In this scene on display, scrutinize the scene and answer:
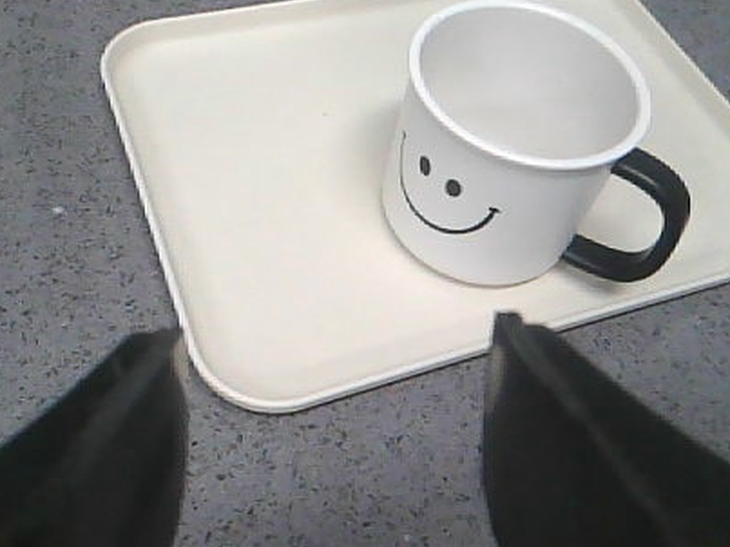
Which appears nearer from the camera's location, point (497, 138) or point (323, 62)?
point (497, 138)

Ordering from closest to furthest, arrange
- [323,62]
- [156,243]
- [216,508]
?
[216,508] → [156,243] → [323,62]

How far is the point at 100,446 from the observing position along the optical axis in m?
0.086

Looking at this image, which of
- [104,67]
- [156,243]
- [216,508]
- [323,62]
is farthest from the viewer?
[323,62]

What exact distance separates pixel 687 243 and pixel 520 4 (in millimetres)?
138

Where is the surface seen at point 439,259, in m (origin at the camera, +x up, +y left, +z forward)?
(0.006, -0.030, 0.366)

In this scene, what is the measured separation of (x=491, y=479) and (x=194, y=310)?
246 mm

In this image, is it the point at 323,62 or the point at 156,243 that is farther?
the point at 323,62

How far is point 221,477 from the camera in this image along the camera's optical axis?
317 millimetres

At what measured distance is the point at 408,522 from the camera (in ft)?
1.047

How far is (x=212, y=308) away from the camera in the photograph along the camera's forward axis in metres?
0.353

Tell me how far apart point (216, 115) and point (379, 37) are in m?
0.106

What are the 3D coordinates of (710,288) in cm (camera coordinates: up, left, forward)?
(-0.6, -15.3, 40.4)

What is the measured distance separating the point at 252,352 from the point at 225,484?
0.167 ft

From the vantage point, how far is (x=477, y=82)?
0.386 meters

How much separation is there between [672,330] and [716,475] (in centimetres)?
31.9

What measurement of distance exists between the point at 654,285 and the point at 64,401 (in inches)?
13.32

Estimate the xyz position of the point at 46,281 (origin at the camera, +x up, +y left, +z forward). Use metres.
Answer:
(-0.003, 0.125, 0.349)

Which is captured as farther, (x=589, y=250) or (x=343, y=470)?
(x=589, y=250)

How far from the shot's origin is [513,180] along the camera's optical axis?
314 millimetres

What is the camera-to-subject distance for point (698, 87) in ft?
1.543

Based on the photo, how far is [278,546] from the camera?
307 mm

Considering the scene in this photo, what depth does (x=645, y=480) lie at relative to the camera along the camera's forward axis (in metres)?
0.082
